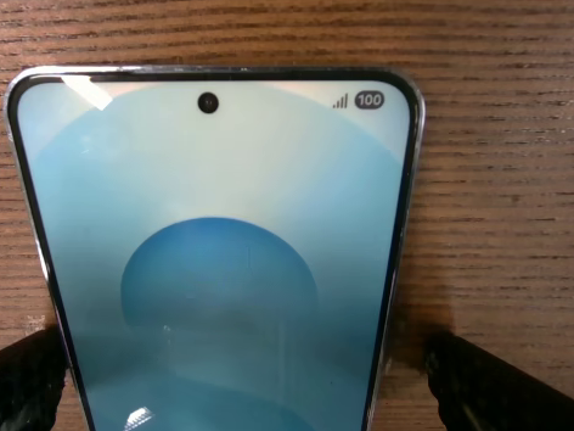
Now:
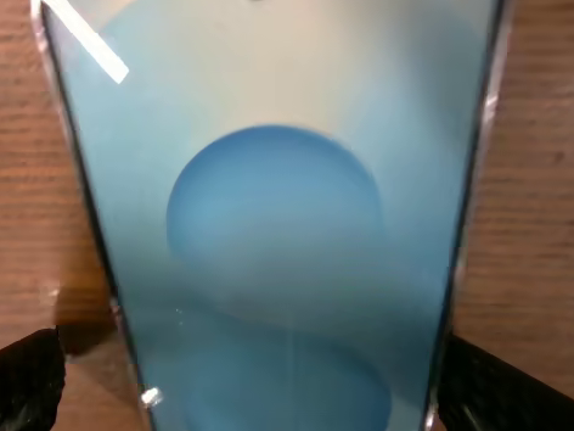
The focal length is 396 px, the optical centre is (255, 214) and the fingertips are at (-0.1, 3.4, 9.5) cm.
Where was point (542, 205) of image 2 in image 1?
[502, 242]
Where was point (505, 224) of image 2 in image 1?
[469, 260]
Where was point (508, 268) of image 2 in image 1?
[476, 299]
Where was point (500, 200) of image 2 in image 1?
[463, 238]
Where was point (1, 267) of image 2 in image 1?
out of view
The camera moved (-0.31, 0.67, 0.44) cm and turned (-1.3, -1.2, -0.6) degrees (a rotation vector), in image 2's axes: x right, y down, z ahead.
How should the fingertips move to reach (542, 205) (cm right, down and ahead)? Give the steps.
Same point in image 1: (502, 242)
Lens distortion: small
Corrected for the turn = (502, 242) rotated by (1.3, 1.2, 0.6) degrees = (513, 236)
Shift in y = 236 − 205 = 31 px
Pixels from centre = 236 − 214 = 22 px
Depth = (focal length × move down − pixels from centre × move ahead) ÷ shift = (396 × 0.67 − 22 × 0.44) ÷ 31 = (265.32 − 9.68) ÷ 31 = 255.64 ÷ 31 = 8.2 cm
Right of the camera = (x − centre x) × depth ÷ focal length = (542 − 255) × 8.2 ÷ 396 = 5.9 cm
Down from the camera = (y − centre y) × depth ÷ focal length = (205 − 214) × 8.2 ÷ 396 = -0.2 cm
From the fingertips = (right, down, depth) − fingertips = (5.9, -0.2, 8.2) − (-0.1, 3.4, 9.5) = (6.0, -3.6, -1.3) cm
Would closing now pinch that exact spot? no
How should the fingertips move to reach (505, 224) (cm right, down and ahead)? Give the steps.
Same point in image 1: (469, 260)
Lens distortion: small
Corrected for the turn = (469, 260) rotated by (1.3, 1.2, 0.6) degrees = (479, 254)
Shift in y = 254 − 224 = 30 px
Pixels from centre = 254 − 214 = 40 px
Depth = (focal length × move down − pixels from centre × move ahead) ÷ shift = (396 × 0.67 − 40 × 0.44) ÷ 30 = (265.32 − 17.6) ÷ 30 = 247.72 ÷ 30 = 8.3 cm
Right of the camera = (x − centre x) × depth ÷ focal length = (505 − 255) × 8.3 ÷ 396 = 5.2 cm
Down from the camera = (y − centre y) × depth ÷ focal length = (224 − 214) × 8.3 ÷ 396 = 0.2 cm
From the fingertips = (right, down, depth) − fingertips = (5.2, 0.2, 8.3) − (-0.1, 3.4, 9.5) = (5.3, -3.2, -1.2) cm
Would closing now pinch that exact spot? no
